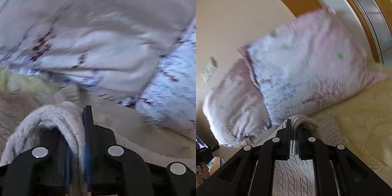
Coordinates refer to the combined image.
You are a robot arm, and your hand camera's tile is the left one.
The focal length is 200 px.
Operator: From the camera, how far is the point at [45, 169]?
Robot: about 3.1 in
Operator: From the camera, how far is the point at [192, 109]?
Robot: about 17.1 in
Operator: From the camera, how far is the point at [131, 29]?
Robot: about 10.4 in
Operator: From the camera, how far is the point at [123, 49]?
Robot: about 10.9 in
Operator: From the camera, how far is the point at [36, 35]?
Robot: about 7.8 in
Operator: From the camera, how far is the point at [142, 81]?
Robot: about 13.5 in
